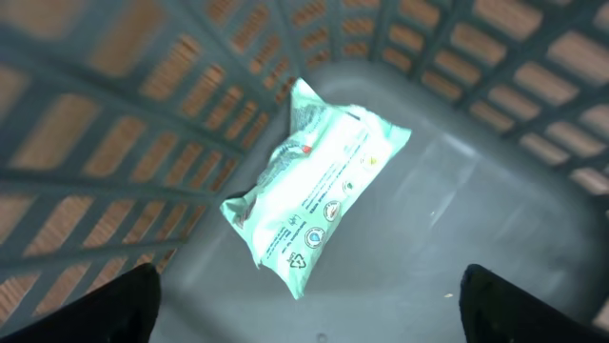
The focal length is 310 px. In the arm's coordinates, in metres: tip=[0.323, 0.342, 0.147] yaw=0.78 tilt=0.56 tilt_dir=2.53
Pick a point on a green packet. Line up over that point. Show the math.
Green packet: pixel (341, 144)
Going straight down, the gripper lands at: (320, 242)
Error right in the image ≈ 0.013 m
Error up in the image ≈ 0.060 m
Image right, in the arm's axes = (cos(yaw), sin(yaw)) = (cos(0.78), sin(0.78)) = (0.711, 0.703)
Image up, in the arm's axes = (-sin(yaw), cos(yaw)) = (-0.703, 0.711)
Move = error right · image right + error up · image up = 0.013 · (0.711, 0.703) + 0.060 · (-0.703, 0.711) = (-0.033, 0.052) m
New position = tip + move = (0.323, 0.342) + (-0.033, 0.052) = (0.290, 0.394) m
Distance to move = √((-0.033)² + 0.052²) = 0.062 m
Already lined up (within 0.02 m)? 0.062 ≥ 0.02, so no
